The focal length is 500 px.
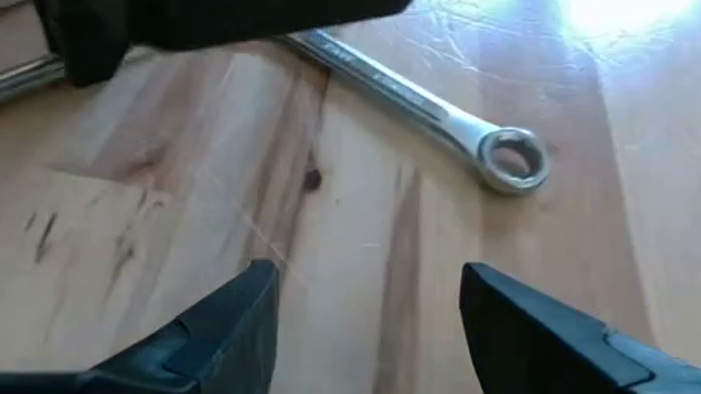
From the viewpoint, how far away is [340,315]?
125 millimetres

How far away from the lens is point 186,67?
0.548 feet

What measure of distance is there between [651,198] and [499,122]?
51 mm

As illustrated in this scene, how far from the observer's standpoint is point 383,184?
14.9cm

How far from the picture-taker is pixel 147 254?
12.7 centimetres

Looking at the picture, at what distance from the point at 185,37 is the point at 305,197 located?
0.086 metres

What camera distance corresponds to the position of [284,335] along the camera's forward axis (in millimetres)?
120

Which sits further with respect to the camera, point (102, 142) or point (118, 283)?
point (102, 142)

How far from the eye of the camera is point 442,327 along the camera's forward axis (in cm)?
12.7

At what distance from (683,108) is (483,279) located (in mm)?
139

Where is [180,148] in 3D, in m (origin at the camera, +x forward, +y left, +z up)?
(0.147, 0.052, 0.015)

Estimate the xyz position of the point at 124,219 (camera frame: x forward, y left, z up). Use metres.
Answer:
(0.132, 0.063, -0.006)

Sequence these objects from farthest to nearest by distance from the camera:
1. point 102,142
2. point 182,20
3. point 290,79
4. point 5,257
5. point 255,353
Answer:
point 290,79
point 102,142
point 5,257
point 255,353
point 182,20

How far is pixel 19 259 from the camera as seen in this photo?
122 millimetres

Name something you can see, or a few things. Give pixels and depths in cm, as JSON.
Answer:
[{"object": "silver wrench", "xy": [432, 111], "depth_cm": 16.5}]

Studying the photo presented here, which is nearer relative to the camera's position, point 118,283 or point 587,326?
point 587,326

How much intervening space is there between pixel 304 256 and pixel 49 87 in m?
0.104

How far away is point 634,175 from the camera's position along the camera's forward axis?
0.536 ft
